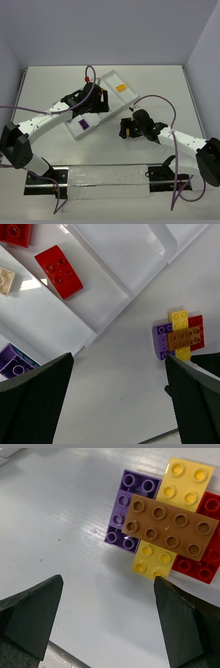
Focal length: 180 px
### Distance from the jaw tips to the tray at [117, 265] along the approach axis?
17.8 cm

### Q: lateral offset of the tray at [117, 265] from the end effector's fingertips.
left 0.9 cm

